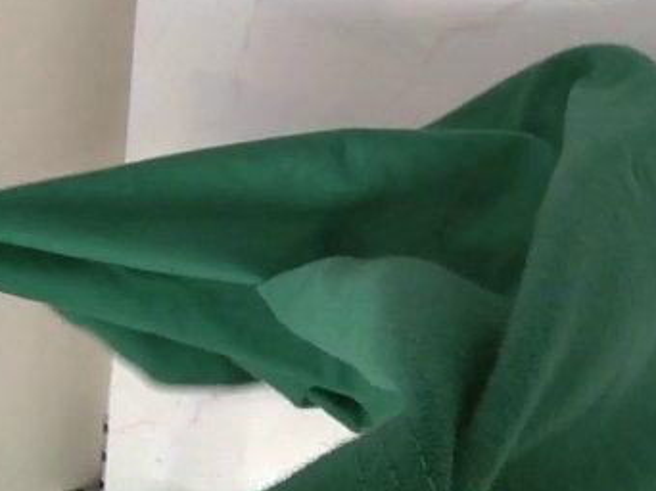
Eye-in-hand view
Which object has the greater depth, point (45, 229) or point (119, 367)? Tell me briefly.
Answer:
Measured from the camera, the farther of point (45, 229) and point (119, 367) is point (119, 367).
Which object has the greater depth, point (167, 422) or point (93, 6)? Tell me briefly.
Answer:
Measured from the camera, the farther of point (167, 422) and point (93, 6) is point (93, 6).
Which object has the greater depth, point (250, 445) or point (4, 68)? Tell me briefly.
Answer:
Measured from the camera, the farther of point (250, 445) and point (4, 68) is point (4, 68).
